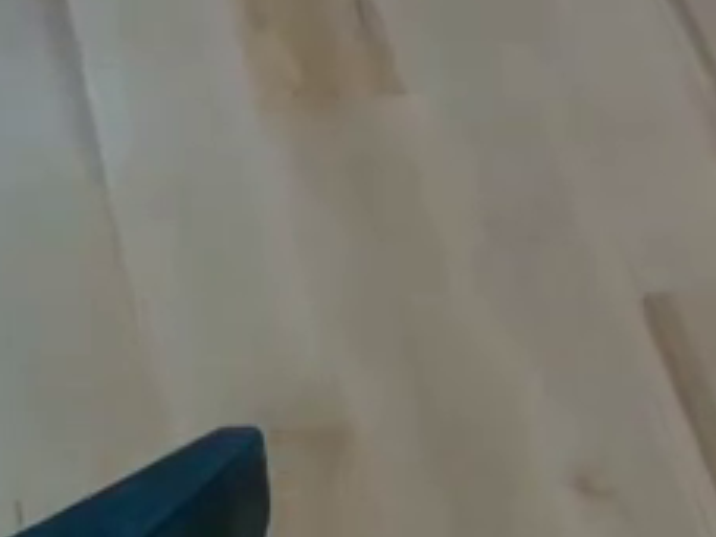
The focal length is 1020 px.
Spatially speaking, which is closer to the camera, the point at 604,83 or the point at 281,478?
the point at 281,478

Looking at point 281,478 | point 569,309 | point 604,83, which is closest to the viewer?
point 281,478

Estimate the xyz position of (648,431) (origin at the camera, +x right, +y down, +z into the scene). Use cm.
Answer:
(7.8, 4.3, 26.3)

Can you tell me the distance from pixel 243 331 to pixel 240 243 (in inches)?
1.00

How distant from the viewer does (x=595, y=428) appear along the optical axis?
263mm

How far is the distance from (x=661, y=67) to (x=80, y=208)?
0.18m

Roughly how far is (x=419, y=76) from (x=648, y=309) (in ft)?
0.32

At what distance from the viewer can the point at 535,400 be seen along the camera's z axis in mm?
266

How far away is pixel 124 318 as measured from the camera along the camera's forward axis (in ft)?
0.88

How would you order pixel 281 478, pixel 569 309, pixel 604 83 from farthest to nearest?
pixel 604 83 → pixel 569 309 → pixel 281 478

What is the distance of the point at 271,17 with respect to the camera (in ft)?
1.03

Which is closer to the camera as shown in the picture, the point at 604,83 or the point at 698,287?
the point at 698,287

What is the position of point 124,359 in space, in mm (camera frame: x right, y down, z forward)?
(-56, 23, 264)

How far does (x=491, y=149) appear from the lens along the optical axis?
30.0cm

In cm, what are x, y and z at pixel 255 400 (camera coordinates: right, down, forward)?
(-2.4, 3.3, 26.1)

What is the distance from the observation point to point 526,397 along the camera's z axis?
0.872ft

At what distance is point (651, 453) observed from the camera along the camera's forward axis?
0.855 ft

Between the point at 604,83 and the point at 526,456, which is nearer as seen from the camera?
the point at 526,456

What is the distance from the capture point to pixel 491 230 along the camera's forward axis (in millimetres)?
288

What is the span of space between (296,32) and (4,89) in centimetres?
8.1

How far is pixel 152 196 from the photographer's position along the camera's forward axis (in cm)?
28.6

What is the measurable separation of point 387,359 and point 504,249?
47mm

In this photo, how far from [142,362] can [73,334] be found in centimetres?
1.8
